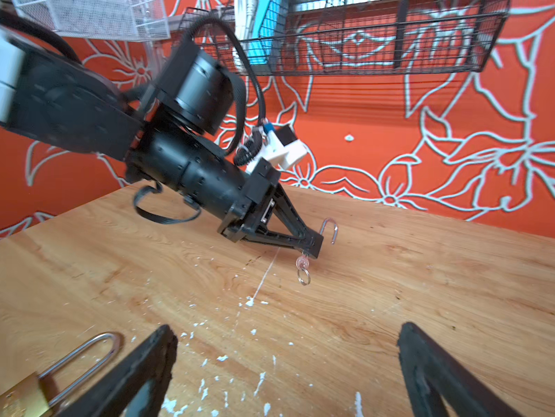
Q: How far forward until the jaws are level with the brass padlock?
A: 6.4 centimetres
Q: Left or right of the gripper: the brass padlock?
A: left
